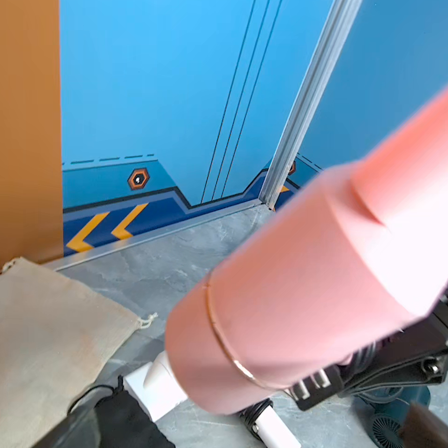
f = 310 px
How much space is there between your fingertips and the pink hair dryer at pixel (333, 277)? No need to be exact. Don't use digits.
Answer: five centimetres
